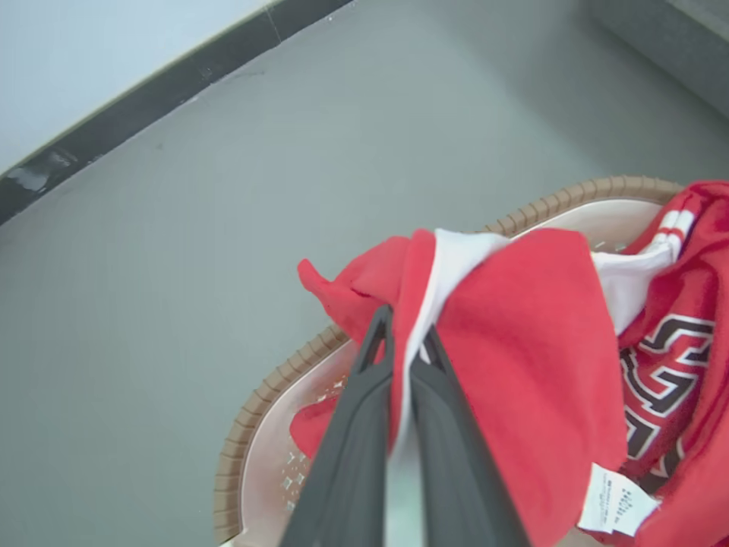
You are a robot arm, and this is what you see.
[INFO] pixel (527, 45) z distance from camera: 444mm.
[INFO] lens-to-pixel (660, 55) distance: 321mm.
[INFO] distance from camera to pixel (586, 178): 365mm.
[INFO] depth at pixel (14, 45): 415mm.
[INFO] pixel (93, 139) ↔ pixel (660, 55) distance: 670mm.
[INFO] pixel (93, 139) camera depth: 522mm.
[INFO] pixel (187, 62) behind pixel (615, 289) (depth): 331mm.
